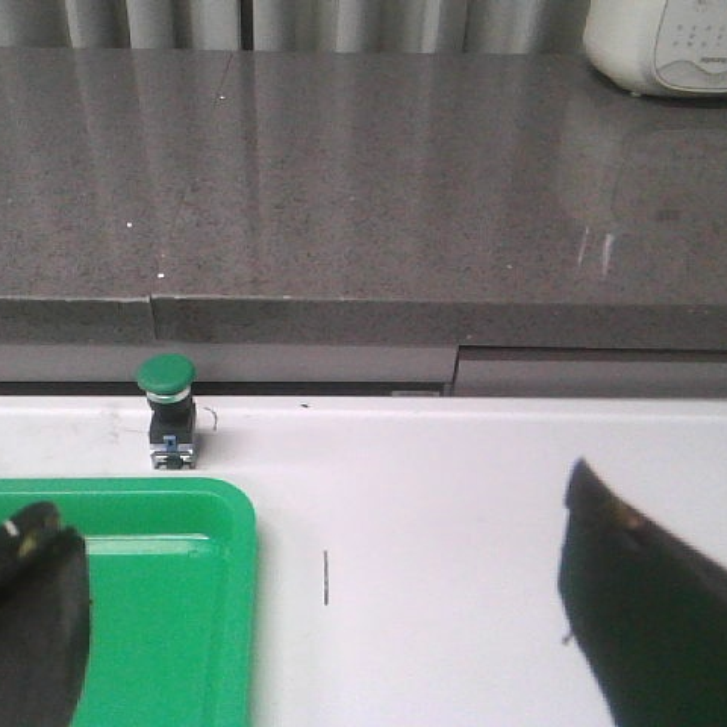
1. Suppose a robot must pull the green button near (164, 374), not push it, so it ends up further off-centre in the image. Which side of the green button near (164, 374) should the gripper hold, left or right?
left
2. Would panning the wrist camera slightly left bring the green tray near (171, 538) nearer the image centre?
yes
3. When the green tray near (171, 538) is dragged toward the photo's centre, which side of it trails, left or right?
left
